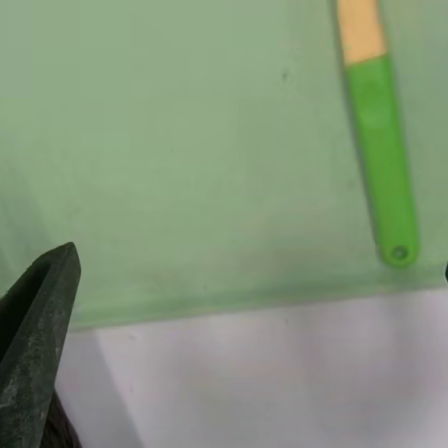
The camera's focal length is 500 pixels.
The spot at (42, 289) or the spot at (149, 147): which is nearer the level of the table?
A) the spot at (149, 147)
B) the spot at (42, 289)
A

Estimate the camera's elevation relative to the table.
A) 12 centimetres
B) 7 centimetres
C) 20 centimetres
C

